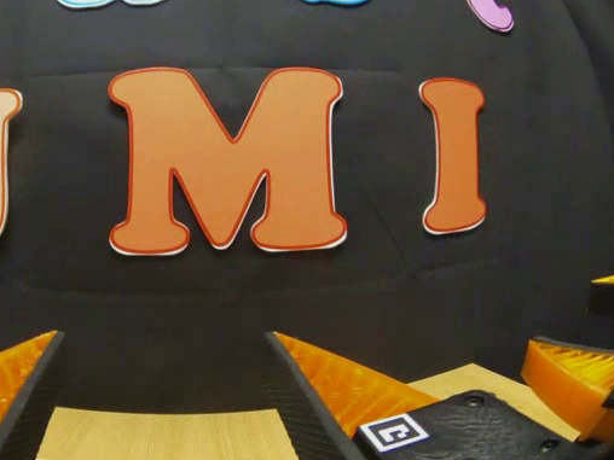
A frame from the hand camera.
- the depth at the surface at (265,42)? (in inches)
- 23.4 in.
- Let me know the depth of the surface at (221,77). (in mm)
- 576 mm.
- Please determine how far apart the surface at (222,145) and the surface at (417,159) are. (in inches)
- 14.2 in.
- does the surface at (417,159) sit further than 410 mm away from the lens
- Yes.
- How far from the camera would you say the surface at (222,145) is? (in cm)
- 58.7 cm.
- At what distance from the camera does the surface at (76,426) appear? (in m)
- 0.576 m.
